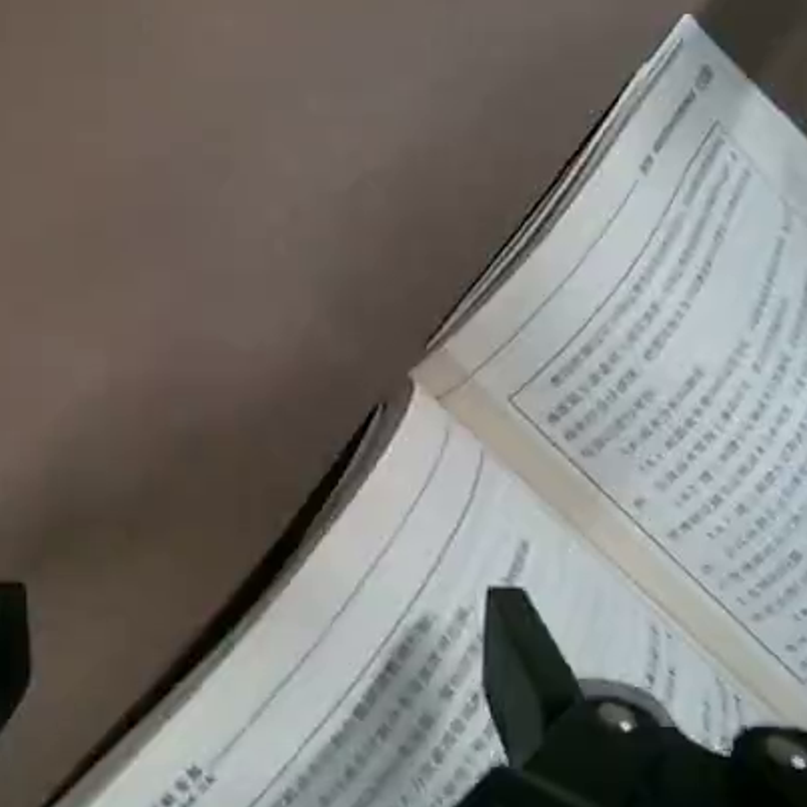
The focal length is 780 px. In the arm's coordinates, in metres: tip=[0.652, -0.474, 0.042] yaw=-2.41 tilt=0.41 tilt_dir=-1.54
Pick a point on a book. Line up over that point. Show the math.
Book: at (665, 425)
Going straight down, the gripper lands at: (249, 590)
Offset right in the picture ≈ 0.115 m
Offset up in the picture ≈ 0.038 m
Picture right, in the arm's axes = (cos(yaw), sin(yaw)) = (cos(-2.41), sin(-2.41)) = (-0.744, -0.668)
Picture up, in the arm's axes = (-sin(yaw), cos(yaw)) = (0.668, -0.744)
Move = offset right × picture right + offset up × picture up = 0.115 × (-0.744, -0.668) + 0.038 × (0.668, -0.744) = (-0.060, -0.105) m
Target = tip + move = (0.652, -0.474) + (-0.060, -0.105) = (0.592, -0.579) m
Length of the move = √((-0.060)² + (-0.105)²) = 0.121 m
Lined up before moving (within 0.02 m)? 0.121 ≥ 0.02, so no
